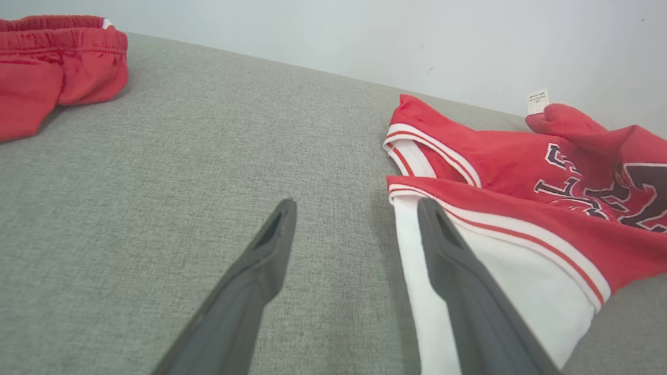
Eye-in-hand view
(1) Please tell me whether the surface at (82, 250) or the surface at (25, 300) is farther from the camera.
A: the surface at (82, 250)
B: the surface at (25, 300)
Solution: A
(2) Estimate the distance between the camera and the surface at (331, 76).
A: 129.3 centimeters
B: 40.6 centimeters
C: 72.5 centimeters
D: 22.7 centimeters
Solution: B
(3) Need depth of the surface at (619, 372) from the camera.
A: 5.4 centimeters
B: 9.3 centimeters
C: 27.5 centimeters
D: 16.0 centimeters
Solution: D
